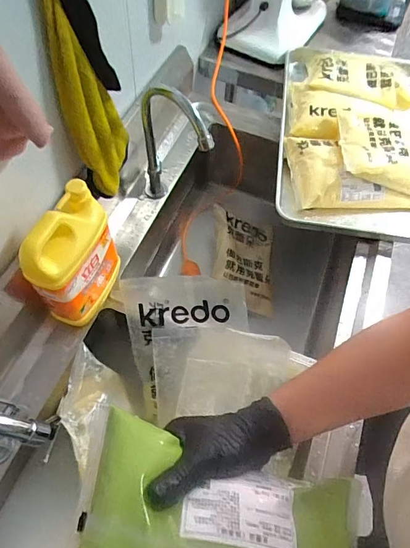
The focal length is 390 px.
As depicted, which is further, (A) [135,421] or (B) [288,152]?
(B) [288,152]

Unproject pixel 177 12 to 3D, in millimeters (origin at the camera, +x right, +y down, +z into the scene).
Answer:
(-57, -541, 808)

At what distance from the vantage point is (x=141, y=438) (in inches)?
13.66

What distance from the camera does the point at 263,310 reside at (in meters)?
0.909

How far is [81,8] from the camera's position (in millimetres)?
492

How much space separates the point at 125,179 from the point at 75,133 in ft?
0.750

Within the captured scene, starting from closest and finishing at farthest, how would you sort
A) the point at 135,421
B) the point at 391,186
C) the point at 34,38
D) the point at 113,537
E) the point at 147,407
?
the point at 113,537 → the point at 135,421 → the point at 34,38 → the point at 147,407 → the point at 391,186

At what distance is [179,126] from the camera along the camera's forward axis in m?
0.900

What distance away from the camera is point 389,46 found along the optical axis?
3.749ft

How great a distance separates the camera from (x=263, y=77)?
1058 mm

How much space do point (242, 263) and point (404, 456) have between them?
0.516 metres

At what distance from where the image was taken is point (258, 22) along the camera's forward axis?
3.272ft

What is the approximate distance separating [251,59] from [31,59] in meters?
0.709

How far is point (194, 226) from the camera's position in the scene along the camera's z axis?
987mm

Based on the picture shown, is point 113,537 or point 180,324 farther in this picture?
point 180,324

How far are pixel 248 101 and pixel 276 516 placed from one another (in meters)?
1.268

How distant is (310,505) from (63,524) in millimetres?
432

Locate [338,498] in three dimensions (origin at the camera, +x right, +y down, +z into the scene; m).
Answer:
(0.130, 0.219, 0.381)

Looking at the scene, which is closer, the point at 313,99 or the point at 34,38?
the point at 34,38

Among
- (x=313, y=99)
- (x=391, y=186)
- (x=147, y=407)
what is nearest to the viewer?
(x=147, y=407)

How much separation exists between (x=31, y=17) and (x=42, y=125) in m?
0.166

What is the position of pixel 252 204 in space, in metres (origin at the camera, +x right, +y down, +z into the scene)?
(0.124, -0.183, 1.024)

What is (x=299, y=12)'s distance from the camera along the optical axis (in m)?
1.149
